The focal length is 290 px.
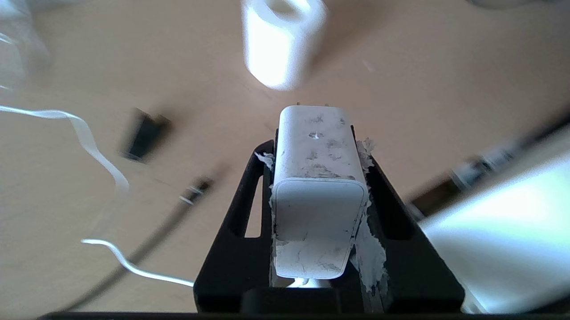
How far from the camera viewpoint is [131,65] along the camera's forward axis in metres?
0.380

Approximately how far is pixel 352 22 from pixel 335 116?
1.338ft

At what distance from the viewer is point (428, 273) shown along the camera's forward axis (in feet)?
0.227

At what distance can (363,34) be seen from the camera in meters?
0.449

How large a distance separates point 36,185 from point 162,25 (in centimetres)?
25.8

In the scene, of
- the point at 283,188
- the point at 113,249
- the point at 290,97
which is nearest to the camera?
the point at 283,188

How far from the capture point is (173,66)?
0.386 m

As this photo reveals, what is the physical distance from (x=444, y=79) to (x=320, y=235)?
0.447 meters

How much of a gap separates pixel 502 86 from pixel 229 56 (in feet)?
1.407

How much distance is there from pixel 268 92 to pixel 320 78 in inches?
3.16

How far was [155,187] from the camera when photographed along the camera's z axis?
337 millimetres

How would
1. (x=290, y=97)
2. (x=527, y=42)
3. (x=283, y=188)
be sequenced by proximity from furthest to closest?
(x=527, y=42), (x=290, y=97), (x=283, y=188)

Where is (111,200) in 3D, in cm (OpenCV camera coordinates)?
(-19.9, 4.1, 32.7)

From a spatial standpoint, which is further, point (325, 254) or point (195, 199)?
point (195, 199)

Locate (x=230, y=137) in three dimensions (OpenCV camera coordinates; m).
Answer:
(-0.070, -0.034, 0.367)

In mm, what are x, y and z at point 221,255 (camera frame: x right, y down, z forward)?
(-17, 24, 75)

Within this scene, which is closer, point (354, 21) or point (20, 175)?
point (20, 175)

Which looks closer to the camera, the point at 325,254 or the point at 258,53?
the point at 325,254

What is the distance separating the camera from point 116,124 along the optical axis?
35.3cm

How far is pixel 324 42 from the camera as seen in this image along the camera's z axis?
0.435 meters

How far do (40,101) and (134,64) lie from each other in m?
0.119

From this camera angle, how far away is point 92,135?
13.63 inches

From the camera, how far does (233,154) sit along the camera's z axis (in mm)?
360
